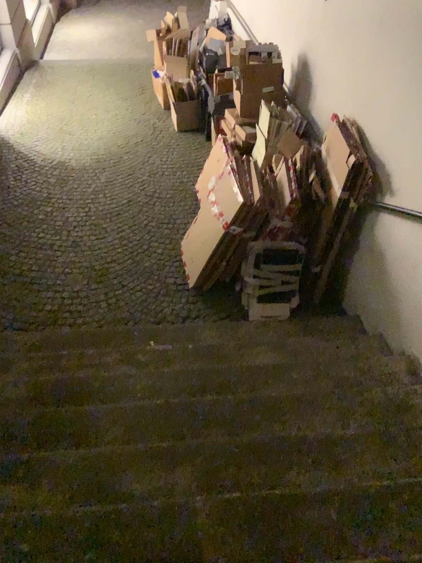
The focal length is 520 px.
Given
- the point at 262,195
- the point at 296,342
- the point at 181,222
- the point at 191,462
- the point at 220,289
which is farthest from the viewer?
the point at 181,222

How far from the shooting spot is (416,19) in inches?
102

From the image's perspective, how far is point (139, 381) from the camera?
2.83 meters

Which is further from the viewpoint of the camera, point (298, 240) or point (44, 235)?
point (44, 235)

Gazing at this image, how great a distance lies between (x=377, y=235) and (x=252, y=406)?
1428mm

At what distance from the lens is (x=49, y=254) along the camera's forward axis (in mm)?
4303

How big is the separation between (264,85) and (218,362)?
2.59 meters

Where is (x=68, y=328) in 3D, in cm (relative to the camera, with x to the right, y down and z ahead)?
(-98, 32, 361)

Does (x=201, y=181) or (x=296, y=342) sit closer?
(x=296, y=342)

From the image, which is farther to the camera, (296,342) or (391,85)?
(296,342)

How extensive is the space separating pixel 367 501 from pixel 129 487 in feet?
2.90

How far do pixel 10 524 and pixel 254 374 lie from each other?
1.45m

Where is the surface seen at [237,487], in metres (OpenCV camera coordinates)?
(0.10, 0.80, 2.01)

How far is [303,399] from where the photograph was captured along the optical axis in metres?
2.57

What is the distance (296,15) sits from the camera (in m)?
4.32

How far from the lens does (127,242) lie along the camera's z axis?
4.46 meters

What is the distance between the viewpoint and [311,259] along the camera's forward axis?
3799mm

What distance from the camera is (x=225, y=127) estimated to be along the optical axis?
193 inches

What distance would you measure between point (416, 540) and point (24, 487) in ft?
4.66

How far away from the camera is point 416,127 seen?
8.79ft

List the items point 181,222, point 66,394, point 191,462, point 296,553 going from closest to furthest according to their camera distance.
1. point 296,553
2. point 191,462
3. point 66,394
4. point 181,222

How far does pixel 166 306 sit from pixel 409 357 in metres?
1.77

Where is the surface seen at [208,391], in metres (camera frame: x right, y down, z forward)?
(-0.01, 0.57, 2.71)
